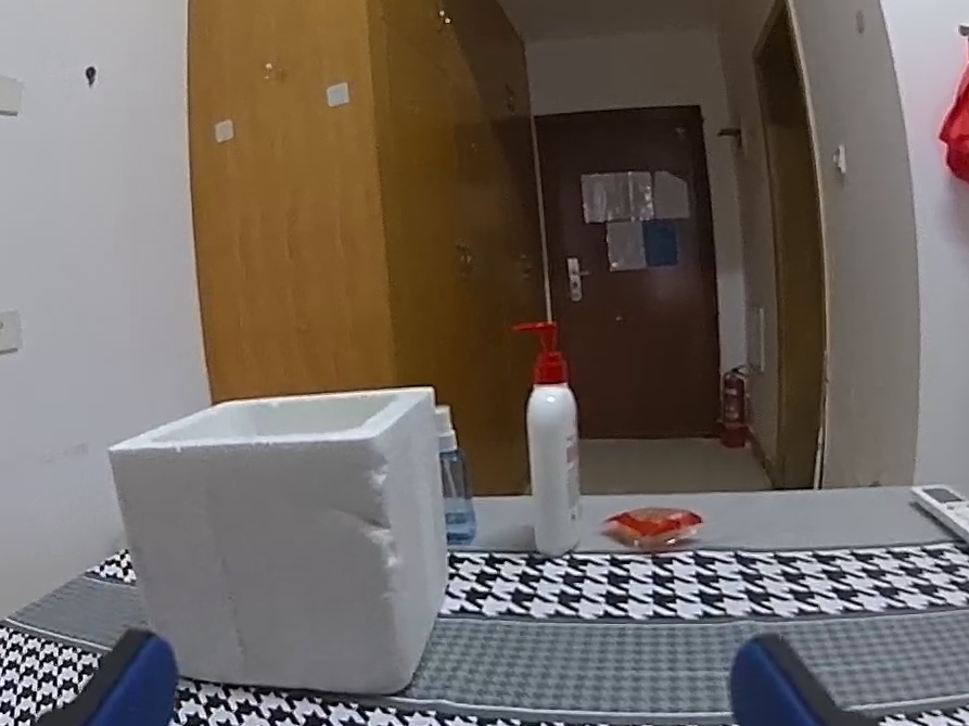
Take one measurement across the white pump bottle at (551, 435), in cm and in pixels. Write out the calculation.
True size ≈ 20.1 cm
Edge pixels: (547, 321), (557, 553)
Size in the image = √((557 - 547)² + (553 - 321)²) = 232 px
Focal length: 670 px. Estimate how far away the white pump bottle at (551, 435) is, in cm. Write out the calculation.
Distance = focal length × true size / size in the image = 670 × 20.1 / 232 = 58.0 cm
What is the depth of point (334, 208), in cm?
162.5
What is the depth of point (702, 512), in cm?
64.1
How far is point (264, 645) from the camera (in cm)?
38.6
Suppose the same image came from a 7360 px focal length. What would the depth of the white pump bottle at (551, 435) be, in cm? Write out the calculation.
Distance = focal length × true size / size in the image = 7360 × 20.1 / 232 = 637.7 cm
